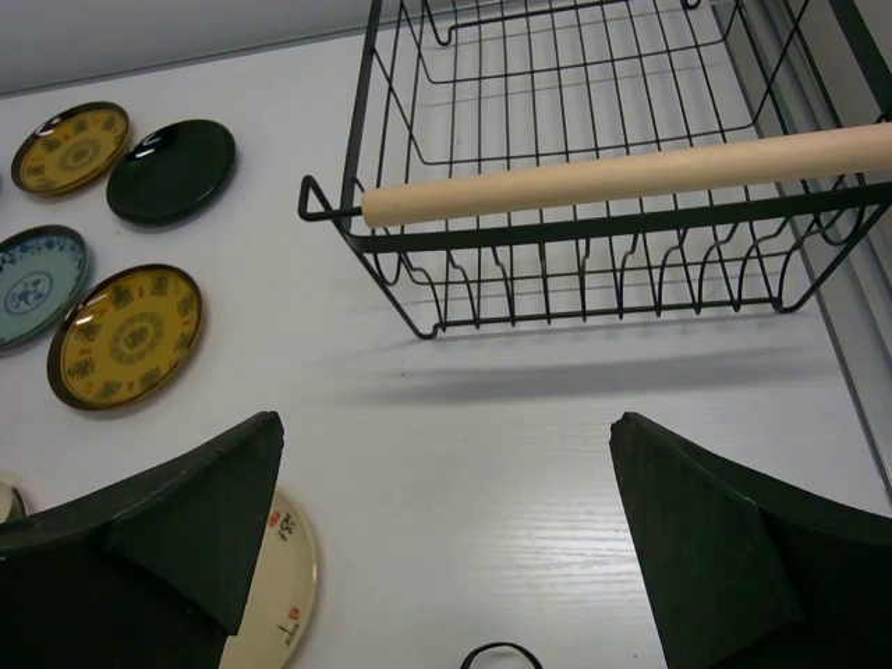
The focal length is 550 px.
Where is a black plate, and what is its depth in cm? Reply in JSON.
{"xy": [172, 174], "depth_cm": 59.5}
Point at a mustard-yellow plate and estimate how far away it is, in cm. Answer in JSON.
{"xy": [126, 340], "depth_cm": 50.0}
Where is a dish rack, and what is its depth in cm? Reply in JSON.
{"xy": [484, 87], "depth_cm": 57.3}
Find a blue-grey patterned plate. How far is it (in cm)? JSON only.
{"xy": [45, 261], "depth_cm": 57.3}
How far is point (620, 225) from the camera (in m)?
0.259
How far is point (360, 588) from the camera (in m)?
0.362
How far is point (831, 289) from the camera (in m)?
0.394
